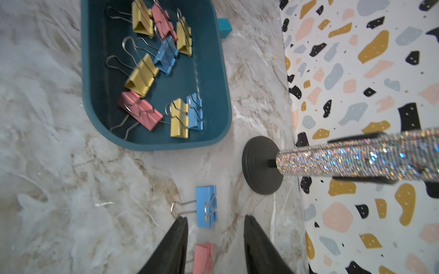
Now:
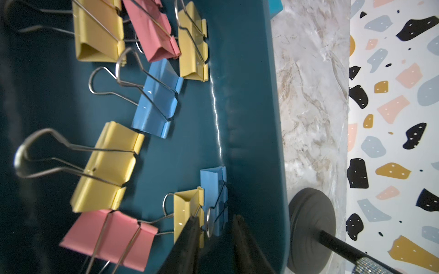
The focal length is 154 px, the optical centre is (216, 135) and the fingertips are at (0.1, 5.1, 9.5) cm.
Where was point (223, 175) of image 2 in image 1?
[200, 103]
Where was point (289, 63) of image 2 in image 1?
[241, 61]
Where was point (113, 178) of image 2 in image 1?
[143, 81]
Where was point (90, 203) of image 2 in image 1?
[132, 84]
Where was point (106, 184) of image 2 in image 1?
[140, 81]
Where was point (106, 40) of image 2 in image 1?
[146, 24]
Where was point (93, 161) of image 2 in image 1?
[133, 73]
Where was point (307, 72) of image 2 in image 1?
[254, 68]
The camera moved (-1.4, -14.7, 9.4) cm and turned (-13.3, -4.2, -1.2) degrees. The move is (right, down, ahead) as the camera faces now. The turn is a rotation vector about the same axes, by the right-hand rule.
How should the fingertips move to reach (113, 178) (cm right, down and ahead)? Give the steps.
In image 1: (143, 81)
Lens distortion: small, but non-square pixels can throw off triangulation
Depth ≈ 10.2 cm
Right of the camera = (x − centre x) × depth ÷ focal length = (113 − 216) × 10.2 ÷ 154 = -6.8 cm
Down from the camera = (y − centre y) × depth ÷ focal length = (178 − 135) × 10.2 ÷ 154 = 2.8 cm
From the fingertips = (right, down, depth) − fingertips = (-6.8, 2.8, 10.2) − (0.1, 5.1, 9.5) = (-6.9, -2.3, 0.7) cm
Between the fingers? no
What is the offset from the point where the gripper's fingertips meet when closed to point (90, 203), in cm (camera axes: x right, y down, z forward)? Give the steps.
In image 1: (132, 84)
Lens distortion: small, but non-square pixels can throw off triangulation
Depth ≈ 9.0 cm
Right of the camera ≈ -7.4 cm
Down from the camera ≈ 3.7 cm
From the fingertips = (right, down, depth) − fingertips = (-7.4, 3.7, 9.0) − (0.1, 5.1, 9.5) = (-7.5, -1.4, -0.5) cm
Between the fingers? no
